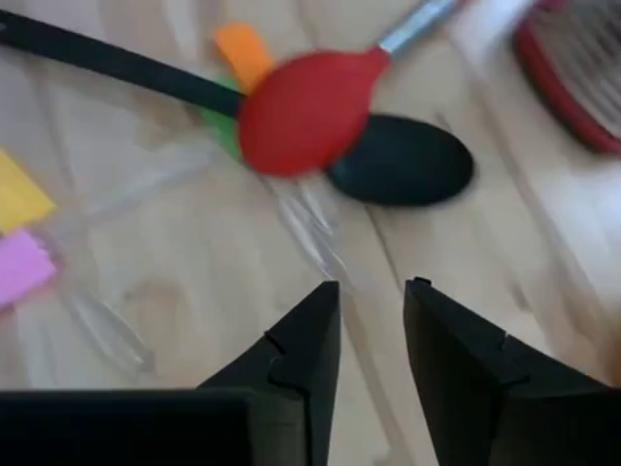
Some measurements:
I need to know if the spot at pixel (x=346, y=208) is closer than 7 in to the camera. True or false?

False.

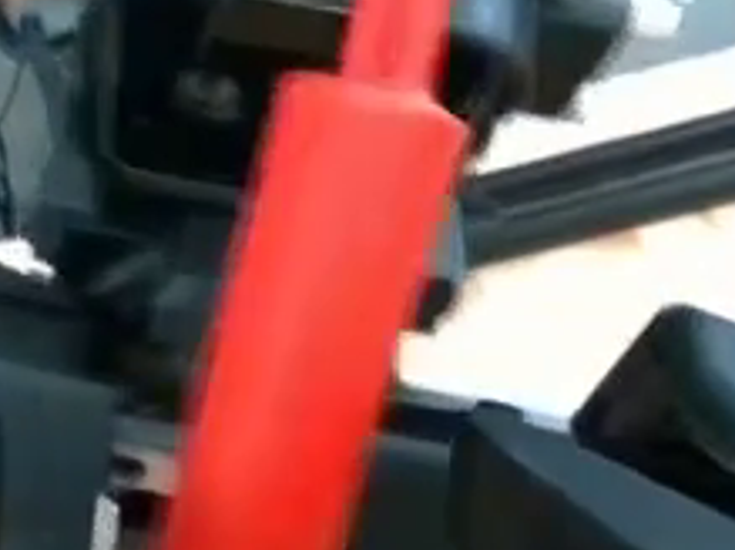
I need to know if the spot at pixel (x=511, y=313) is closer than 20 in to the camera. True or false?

False.

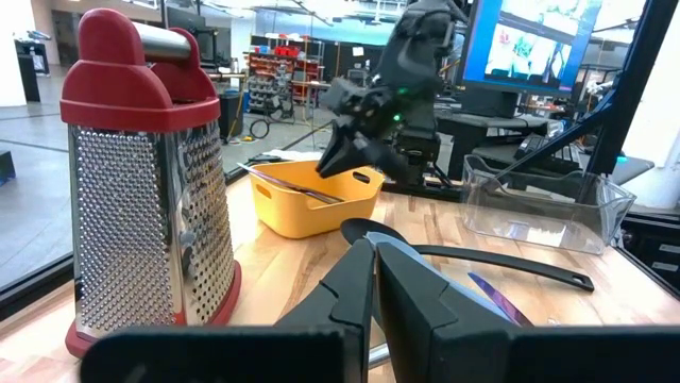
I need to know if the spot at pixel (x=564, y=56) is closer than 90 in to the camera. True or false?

True.

